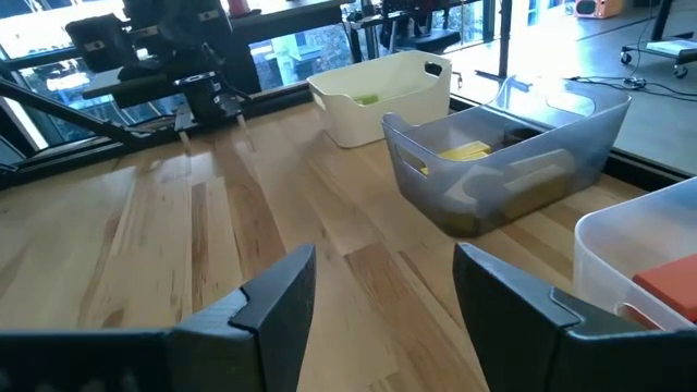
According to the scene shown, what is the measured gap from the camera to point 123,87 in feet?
1.720

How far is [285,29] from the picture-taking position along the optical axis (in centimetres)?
106.0

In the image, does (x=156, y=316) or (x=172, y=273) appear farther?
(x=172, y=273)

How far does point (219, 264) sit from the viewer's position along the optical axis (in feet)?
1.103

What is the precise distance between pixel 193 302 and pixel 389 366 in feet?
0.583

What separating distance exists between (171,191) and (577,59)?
3.972 m

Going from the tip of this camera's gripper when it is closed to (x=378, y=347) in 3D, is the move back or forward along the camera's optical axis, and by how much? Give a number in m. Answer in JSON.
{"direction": "forward", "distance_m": 0.127}

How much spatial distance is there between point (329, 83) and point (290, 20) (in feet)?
1.983

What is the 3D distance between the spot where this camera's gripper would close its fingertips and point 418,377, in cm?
14.3

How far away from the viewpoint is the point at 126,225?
42.3 cm

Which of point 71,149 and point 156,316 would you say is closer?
point 156,316

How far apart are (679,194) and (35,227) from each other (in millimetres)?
661

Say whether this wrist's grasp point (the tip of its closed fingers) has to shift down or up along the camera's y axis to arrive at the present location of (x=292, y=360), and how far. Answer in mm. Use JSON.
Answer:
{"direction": "down", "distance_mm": 18}

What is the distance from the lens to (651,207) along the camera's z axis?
19.7 cm

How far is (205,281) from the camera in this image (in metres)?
0.319

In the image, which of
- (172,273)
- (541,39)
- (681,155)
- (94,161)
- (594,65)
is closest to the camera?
(172,273)

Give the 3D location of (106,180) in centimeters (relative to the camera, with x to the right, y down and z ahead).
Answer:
(-39.6, -2.7, 55.4)

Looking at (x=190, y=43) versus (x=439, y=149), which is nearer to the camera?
(x=439, y=149)

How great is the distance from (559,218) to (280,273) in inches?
12.01

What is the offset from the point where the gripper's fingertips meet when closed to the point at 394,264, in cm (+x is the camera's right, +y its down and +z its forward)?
(2.3, 3.8, 19.0)

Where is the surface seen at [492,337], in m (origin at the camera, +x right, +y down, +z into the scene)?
(0.032, 0.032, 0.081)

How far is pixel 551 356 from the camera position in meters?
0.061

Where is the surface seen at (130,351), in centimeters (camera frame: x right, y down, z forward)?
(-2.2, 1.5, 3.4)

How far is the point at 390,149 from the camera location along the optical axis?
1.170 ft

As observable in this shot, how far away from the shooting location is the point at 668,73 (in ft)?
8.921

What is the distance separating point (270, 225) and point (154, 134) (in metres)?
0.415

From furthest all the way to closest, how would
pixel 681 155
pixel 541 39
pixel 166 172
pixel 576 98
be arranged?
pixel 541 39
pixel 681 155
pixel 166 172
pixel 576 98
